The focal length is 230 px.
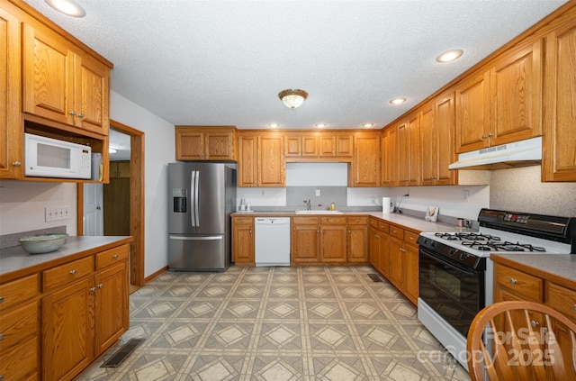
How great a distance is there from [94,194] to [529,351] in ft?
22.3

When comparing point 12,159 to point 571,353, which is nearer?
point 571,353

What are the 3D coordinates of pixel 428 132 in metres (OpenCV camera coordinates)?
(1.68, -0.69, 2.72)

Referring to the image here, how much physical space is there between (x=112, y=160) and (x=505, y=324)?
7.88m

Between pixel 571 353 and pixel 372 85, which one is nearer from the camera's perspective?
pixel 571 353

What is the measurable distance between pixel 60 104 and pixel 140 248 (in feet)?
6.53

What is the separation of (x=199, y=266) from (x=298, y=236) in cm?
166

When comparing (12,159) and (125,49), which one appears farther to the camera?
(125,49)

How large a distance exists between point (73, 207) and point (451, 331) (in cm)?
345

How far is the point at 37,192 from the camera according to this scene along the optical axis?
1843mm

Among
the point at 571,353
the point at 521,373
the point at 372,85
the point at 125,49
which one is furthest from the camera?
the point at 372,85

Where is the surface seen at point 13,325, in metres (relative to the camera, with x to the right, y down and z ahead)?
(-1.43, 0.70, 1.19)

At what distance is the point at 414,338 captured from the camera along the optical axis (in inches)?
80.4

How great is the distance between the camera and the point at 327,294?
9.47 feet

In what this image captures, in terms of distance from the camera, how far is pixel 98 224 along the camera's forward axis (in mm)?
5215

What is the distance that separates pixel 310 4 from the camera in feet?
4.45

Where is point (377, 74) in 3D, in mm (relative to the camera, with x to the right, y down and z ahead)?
(845, -1096, 2154)

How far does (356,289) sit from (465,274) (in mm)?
1556

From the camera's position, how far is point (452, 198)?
283 cm

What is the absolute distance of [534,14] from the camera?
4.72 ft

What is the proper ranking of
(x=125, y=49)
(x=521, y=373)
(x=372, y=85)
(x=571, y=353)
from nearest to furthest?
(x=521, y=373), (x=571, y=353), (x=125, y=49), (x=372, y=85)

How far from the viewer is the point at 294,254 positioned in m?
3.90

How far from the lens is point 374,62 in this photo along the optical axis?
1.95 meters
